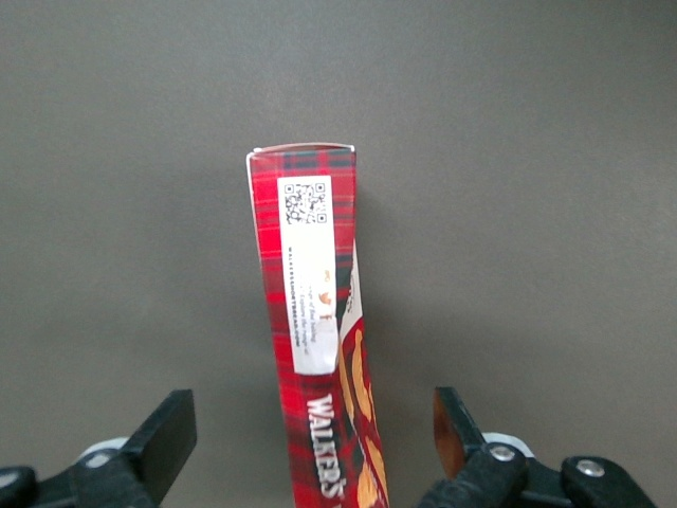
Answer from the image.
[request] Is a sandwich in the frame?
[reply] Nope.
[request] Give me the depth of the red cookie box. Use millimetres. Digits only. If it isn't there, say "skip".
[reply] 151
